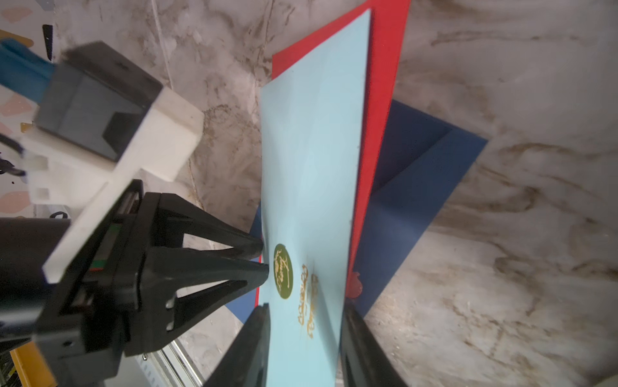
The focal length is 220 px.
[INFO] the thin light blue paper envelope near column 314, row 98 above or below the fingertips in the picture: above
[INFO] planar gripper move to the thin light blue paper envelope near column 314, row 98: right: 0.3 cm, up: 8.0 cm
